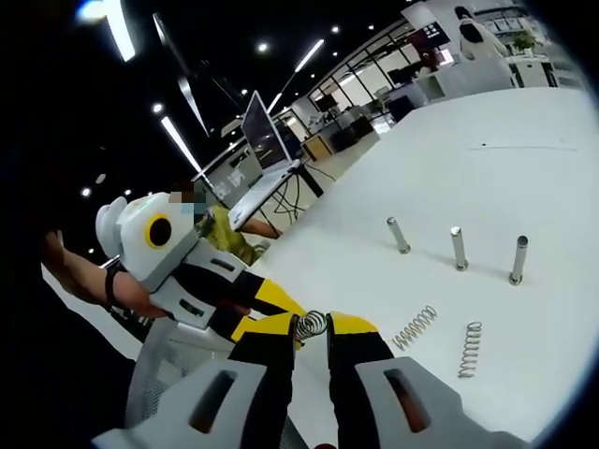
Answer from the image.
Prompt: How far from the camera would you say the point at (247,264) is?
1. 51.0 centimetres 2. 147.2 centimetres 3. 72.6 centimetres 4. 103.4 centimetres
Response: 4

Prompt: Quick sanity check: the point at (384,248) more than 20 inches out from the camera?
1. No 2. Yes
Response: 1

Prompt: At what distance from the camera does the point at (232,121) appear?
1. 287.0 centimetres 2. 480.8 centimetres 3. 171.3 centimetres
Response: 2

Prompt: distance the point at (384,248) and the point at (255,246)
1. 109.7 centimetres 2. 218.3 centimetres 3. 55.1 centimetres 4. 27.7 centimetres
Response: 1

